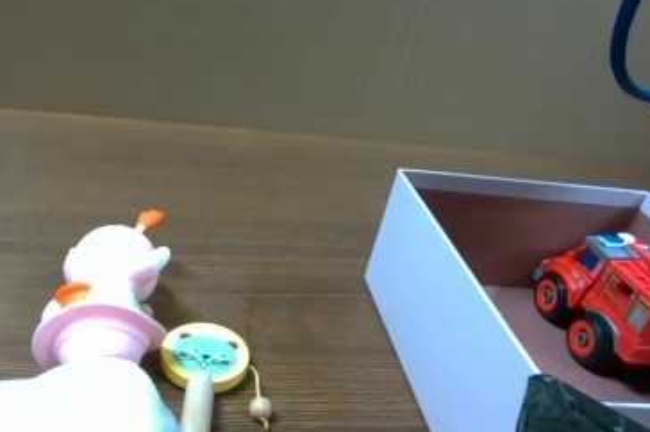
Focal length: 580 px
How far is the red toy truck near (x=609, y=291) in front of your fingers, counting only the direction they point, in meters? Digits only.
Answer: 0.227
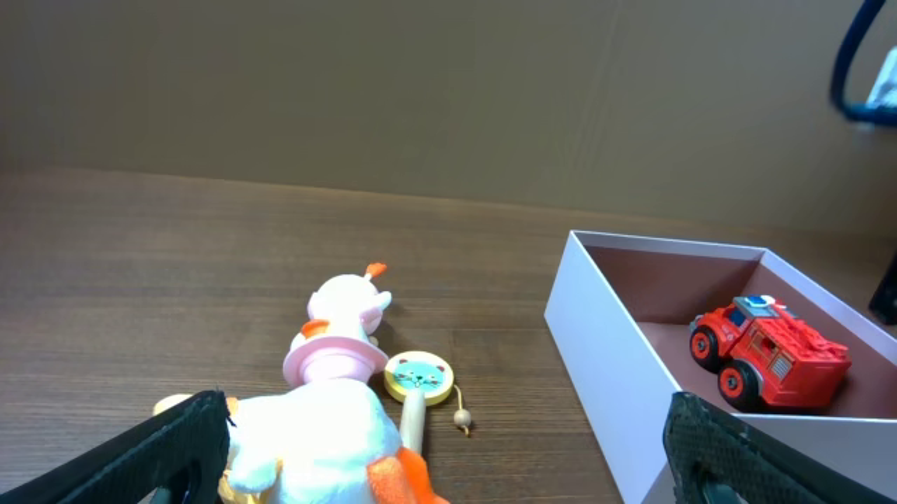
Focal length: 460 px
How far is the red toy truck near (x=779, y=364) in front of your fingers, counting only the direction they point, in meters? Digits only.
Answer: 0.186
